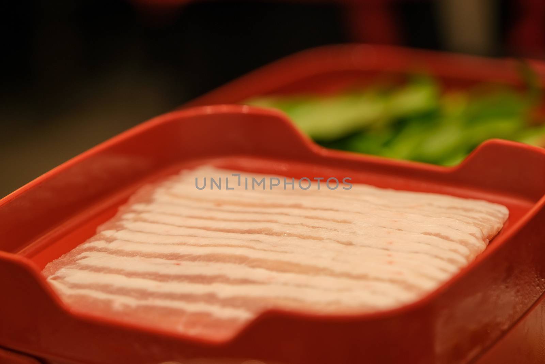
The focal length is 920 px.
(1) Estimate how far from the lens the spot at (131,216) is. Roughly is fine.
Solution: 31 cm.
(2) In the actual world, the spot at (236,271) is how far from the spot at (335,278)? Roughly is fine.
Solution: 3 cm.
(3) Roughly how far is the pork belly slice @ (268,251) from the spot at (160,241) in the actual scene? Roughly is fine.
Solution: 4 cm.
